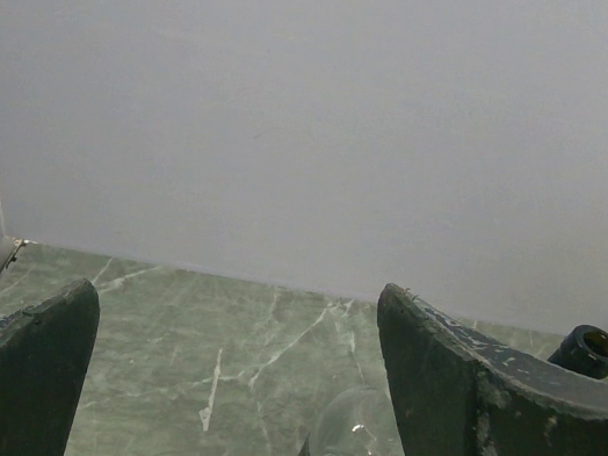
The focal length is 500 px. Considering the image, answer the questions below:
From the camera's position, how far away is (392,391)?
0.440ft

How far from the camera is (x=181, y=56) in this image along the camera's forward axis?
0.508m

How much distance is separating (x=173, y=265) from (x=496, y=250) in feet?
1.375

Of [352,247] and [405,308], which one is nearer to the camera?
[405,308]

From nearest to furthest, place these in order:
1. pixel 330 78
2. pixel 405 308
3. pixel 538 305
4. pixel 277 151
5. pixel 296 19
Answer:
pixel 405 308, pixel 296 19, pixel 330 78, pixel 277 151, pixel 538 305

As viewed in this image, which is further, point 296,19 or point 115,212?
point 115,212

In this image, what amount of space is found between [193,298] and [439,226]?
32.1cm

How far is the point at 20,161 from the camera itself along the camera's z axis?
580mm

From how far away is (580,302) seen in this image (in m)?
0.707

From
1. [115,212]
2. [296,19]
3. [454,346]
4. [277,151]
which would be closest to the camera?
[454,346]

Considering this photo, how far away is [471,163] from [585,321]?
1.062 ft

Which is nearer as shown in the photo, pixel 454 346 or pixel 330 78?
pixel 454 346

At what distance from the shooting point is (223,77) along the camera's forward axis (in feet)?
1.711

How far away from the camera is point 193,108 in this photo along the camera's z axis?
1.780ft

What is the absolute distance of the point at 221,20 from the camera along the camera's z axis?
48.8cm

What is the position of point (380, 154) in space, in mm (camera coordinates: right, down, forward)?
(84, -82, 576)

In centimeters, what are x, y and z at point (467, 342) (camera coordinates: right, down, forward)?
(3.2, 2.2, 10.1)

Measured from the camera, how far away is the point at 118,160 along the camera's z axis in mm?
580

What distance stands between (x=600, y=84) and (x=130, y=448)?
0.590 m

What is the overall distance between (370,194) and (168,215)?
0.828 feet

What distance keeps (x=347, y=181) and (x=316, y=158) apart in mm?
48

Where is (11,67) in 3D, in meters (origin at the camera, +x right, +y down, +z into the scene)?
(-0.316, -0.173, 0.512)

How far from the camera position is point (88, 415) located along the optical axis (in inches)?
19.10
